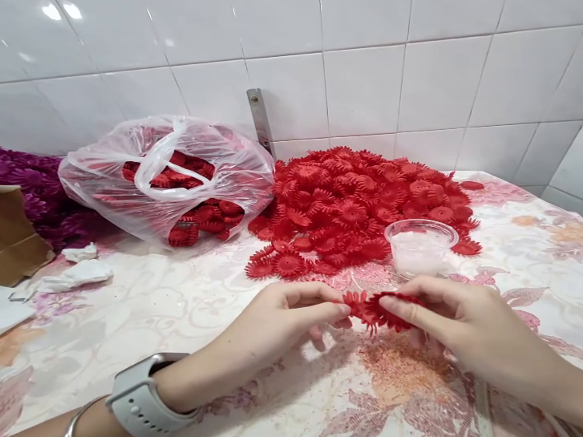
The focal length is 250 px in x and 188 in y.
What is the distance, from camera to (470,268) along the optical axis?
0.276 meters

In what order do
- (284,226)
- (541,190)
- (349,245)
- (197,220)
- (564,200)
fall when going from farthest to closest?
1. (541,190)
2. (564,200)
3. (197,220)
4. (284,226)
5. (349,245)

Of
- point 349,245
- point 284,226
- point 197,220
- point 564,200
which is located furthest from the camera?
point 564,200

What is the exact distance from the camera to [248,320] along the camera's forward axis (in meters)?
0.178

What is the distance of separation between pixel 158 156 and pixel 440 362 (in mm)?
383

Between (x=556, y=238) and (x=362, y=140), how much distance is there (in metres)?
0.417

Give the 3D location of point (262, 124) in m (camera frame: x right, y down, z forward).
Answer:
(-0.063, -0.275, 0.563)

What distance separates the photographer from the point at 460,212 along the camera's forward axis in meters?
0.354

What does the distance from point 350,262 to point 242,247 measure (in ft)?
0.522

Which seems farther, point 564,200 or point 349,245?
point 564,200

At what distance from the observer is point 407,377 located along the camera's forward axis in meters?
0.185

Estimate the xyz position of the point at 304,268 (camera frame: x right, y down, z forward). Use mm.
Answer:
(16, 81, 311)

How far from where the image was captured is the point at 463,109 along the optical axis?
495mm

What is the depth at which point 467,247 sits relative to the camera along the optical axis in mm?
307

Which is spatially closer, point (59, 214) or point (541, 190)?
point (59, 214)

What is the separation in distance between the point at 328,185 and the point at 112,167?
0.974ft

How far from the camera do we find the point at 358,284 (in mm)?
283

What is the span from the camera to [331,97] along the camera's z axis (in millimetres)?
507

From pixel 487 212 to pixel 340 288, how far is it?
11.98 inches

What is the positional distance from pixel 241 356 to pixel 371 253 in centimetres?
20.4

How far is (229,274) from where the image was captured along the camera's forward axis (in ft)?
1.073

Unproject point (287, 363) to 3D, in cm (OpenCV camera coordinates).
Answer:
(-0.3, 15.8, 21.3)
